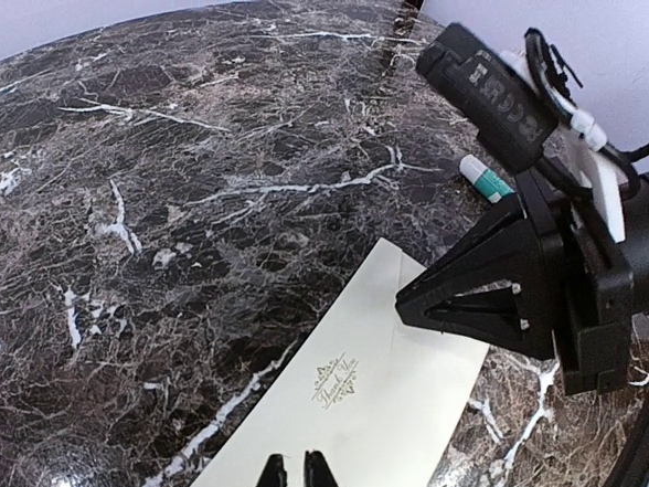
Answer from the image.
Question: Pushing a blind up over this picture from the bottom, which disappears first: the envelope located at <371, 394> or the green-and-white glue stick located at <471, 168>?
Answer: the envelope

Question: Pushing the envelope located at <371, 394> in a straight line until it touches the green-and-white glue stick located at <471, 168>: which way does the envelope located at <371, 394> travel in the camera's view, left or right?
Answer: right

Question: After exchanging the positions of the envelope located at <371, 394> and the green-and-white glue stick located at <471, 168>, would the camera see the green-and-white glue stick located at <471, 168> as the more distant of the two?
Answer: no

Question: In a mirror-image copy of this picture, where would the envelope located at <371, 394> be relative to the green-and-white glue stick located at <471, 168>: right or left?
Answer: right

Question: If you pan a magnifier upward starting at the photo's bottom edge, which of the envelope located at <371, 394> or the green-and-white glue stick located at <471, 168> does it pass over first?
Answer: the envelope

Question: Should the photographer's focus distance for the green-and-white glue stick located at <471, 168> be set farther or nearer compared with that for the envelope located at <371, 394>?
Answer: farther

